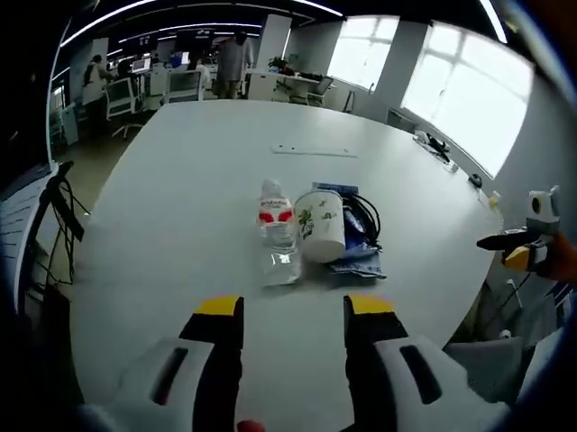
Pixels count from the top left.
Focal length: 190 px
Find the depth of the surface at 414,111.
approx. 213.6 centimetres
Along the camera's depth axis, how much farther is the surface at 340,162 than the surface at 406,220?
approx. 12.3 centimetres
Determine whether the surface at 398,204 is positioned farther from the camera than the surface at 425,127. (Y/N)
N
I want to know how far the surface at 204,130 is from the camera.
approx. 51.0 centimetres
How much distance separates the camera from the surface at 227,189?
approx. 34.7 centimetres
